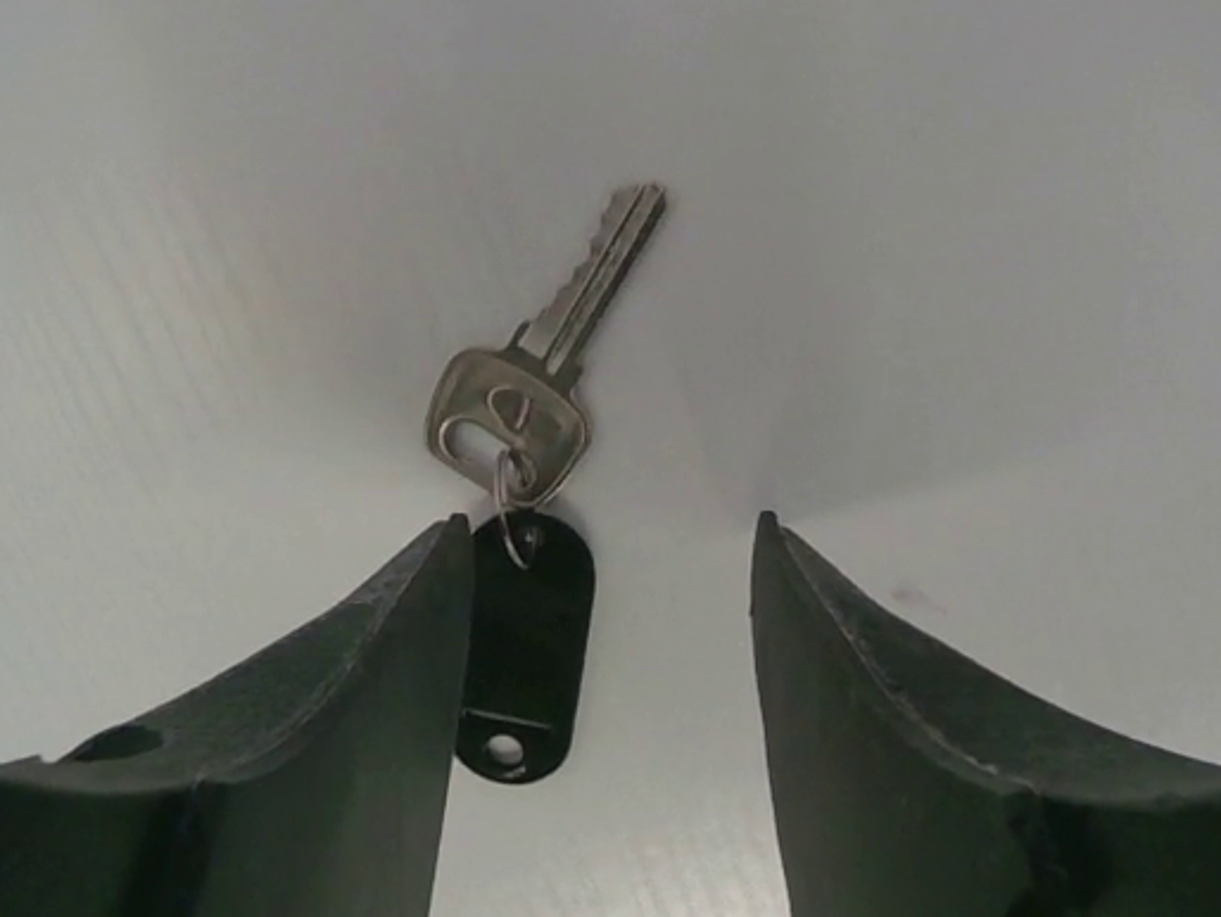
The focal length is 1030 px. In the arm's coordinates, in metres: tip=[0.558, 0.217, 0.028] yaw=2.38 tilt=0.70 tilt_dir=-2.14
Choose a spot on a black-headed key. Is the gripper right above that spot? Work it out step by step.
Black-headed key: pixel (526, 621)
Going straight down, the gripper lands at: (623, 522)
Offset right in the image ≈ -0.016 m
Offset up in the image ≈ -0.017 m
Image right, in the arm's axes = (cos(yaw), sin(yaw)) = (cos(2.38), sin(2.38)) = (-0.724, 0.690)
Image up, in the arm's axes = (-sin(yaw), cos(yaw)) = (-0.690, -0.724)
Move = offset right * image right + offset up * image up = -0.016 * (-0.724, 0.690) + (-0.017) * (-0.690, -0.724) = (0.023, 0.001) m
Target = tip + move = (0.558, 0.217) + (0.023, 0.001) = (0.581, 0.218) m
Length of the move = sqrt(0.023^2 + 0.001^2) = 0.023 m
Lined up (within 0.02 m)? 0.023 >= 0.02, so no
